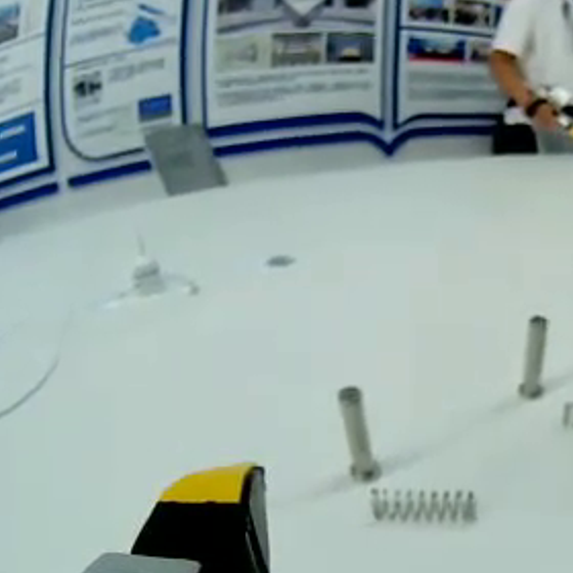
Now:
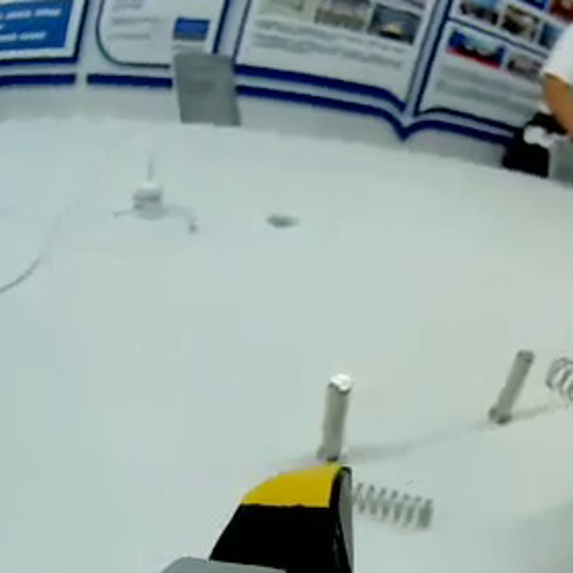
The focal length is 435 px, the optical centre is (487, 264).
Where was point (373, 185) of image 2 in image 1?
[364, 203]
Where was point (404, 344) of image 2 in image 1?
[419, 344]
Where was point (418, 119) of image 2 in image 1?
[399, 132]
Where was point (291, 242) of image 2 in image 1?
[288, 279]
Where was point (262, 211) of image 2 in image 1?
[257, 258]
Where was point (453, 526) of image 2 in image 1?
[499, 515]
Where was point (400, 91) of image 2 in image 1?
[374, 109]
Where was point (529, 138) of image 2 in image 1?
[509, 120]
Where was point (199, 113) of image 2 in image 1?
[183, 184]
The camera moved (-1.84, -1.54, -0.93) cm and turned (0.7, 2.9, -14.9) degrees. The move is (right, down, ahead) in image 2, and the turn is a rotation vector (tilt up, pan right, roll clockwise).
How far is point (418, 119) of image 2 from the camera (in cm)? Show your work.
In image 1: (399, 132)
Lens distortion: too large to triangulate
Depth by eye ≈ 230.4 cm
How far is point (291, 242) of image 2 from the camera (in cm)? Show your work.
In image 1: (288, 279)
Lens distortion: too large to triangulate
Depth by eye ≈ 44.5 cm
